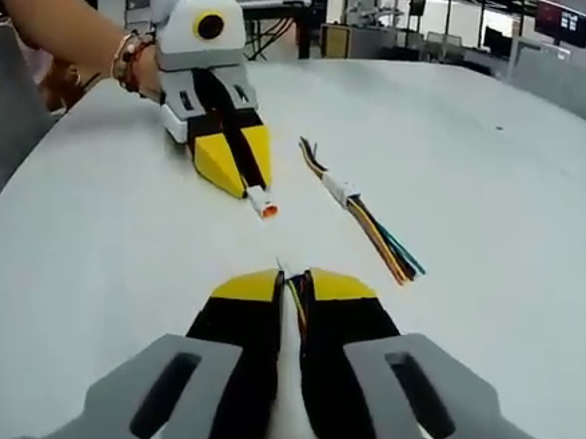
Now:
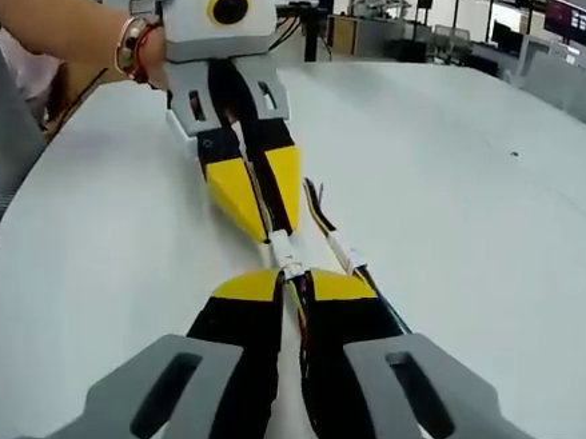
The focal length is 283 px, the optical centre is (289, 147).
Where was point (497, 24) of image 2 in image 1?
[488, 30]
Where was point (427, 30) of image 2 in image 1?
[420, 37]
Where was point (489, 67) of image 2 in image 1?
[481, 69]
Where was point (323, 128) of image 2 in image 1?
[318, 110]
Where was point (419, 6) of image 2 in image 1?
[411, 13]
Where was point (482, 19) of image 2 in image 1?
[474, 25]
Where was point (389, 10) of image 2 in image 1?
[381, 18]
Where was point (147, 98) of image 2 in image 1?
hidden
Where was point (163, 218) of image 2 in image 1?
[167, 177]
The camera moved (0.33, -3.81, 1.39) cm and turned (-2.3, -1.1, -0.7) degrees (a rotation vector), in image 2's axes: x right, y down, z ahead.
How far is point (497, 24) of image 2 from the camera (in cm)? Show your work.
In image 1: (488, 30)
Lens distortion: too large to triangulate
Depth: about 360.7 cm
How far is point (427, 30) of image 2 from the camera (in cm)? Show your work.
In image 1: (420, 37)
Lens distortion: too large to triangulate
Depth: about 443.0 cm
